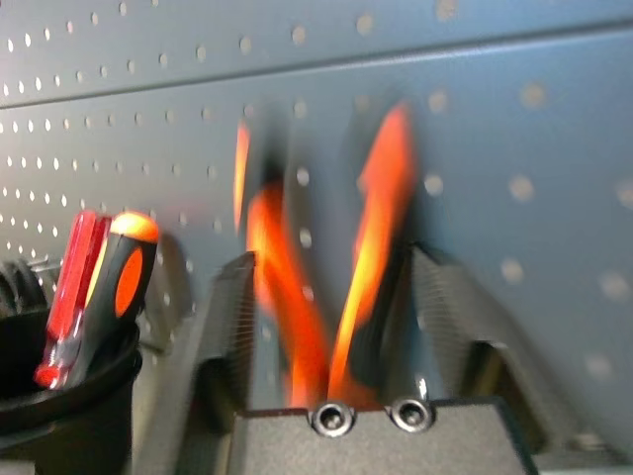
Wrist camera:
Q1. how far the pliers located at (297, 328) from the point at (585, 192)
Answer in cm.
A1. 11.5 cm

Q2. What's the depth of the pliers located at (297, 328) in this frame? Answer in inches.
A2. 6.6 in

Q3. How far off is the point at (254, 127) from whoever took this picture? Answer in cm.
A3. 15.5 cm

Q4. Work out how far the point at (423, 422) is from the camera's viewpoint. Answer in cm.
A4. 6.8 cm

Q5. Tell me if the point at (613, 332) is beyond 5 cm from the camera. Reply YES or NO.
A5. YES

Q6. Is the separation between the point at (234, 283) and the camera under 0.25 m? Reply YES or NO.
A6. YES

